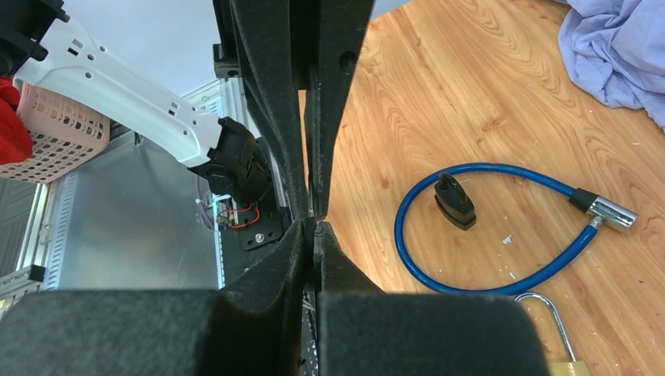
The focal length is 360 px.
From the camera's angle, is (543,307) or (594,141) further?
(594,141)

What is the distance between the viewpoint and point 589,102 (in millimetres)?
467

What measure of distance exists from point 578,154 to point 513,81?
0.143m

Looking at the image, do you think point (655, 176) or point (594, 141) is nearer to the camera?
point (655, 176)

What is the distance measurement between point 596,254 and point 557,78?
0.824 feet

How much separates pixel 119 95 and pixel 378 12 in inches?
20.28

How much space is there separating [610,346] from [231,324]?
0.444 m

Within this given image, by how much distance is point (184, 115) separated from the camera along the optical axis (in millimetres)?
423

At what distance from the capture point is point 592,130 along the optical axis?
45.0 centimetres

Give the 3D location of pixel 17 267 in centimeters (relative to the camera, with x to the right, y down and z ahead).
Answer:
(-63.1, 16.0, 70.3)

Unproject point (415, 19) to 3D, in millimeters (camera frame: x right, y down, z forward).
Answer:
(151, -306, 643)

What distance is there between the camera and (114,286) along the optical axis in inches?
23.55

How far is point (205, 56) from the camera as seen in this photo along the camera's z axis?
0.712m

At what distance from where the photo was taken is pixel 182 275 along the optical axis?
1.838 ft

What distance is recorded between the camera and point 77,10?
57.6cm

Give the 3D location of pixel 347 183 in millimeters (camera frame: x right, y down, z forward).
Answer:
(22, -8, 538)

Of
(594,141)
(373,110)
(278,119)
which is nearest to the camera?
(278,119)

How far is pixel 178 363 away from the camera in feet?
0.100

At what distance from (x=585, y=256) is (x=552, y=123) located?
180 mm

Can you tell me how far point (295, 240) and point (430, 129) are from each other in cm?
45.3

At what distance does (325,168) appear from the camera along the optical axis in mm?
172

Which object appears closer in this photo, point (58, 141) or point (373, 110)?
point (373, 110)

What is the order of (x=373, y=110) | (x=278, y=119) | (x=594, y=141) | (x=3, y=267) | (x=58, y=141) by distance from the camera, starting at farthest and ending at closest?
1. (x=3, y=267)
2. (x=58, y=141)
3. (x=373, y=110)
4. (x=594, y=141)
5. (x=278, y=119)
